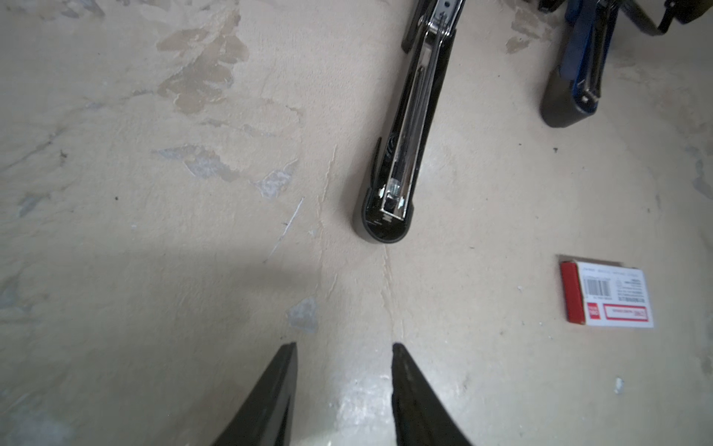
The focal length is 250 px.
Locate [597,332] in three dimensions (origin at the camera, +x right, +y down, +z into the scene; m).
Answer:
(0.184, 0.079, 0.179)

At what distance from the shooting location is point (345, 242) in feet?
0.477

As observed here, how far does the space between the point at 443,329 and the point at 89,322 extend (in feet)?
0.580

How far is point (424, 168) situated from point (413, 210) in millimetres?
40

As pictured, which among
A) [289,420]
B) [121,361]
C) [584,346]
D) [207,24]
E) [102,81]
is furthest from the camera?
[584,346]

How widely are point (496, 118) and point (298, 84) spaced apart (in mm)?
157

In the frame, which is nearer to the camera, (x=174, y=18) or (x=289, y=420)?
(x=289, y=420)

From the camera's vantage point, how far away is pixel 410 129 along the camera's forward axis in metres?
0.154

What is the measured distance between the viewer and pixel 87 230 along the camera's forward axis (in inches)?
4.55

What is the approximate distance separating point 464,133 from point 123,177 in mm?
214

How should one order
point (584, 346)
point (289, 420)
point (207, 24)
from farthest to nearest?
point (584, 346) → point (207, 24) → point (289, 420)

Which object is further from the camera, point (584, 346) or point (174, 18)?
point (584, 346)

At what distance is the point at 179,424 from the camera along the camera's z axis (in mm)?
109

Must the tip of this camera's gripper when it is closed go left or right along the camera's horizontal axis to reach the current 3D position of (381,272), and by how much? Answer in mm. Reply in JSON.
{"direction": "right", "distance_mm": 24}

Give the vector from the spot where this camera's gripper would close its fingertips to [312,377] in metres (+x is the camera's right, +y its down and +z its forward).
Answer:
(-0.014, 0.026, 0.032)

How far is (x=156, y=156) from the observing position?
0.130 m

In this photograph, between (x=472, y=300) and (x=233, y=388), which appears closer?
(x=233, y=388)

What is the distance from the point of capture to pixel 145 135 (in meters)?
0.131

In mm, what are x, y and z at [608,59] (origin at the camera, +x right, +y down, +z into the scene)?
(279, -152, 260)

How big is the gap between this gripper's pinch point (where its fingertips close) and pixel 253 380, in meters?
0.054

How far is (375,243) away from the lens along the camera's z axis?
15.0cm

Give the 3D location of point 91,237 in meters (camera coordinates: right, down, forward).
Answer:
(-0.116, 0.010, 0.115)

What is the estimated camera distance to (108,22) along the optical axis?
0.139 m

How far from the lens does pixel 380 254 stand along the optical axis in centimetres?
14.9

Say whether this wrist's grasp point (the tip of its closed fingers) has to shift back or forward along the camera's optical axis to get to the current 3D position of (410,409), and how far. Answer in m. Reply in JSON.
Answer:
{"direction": "back", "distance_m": 0.027}

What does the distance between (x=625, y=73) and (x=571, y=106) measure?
6.13 inches

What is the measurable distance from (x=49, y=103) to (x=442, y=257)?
0.740 feet
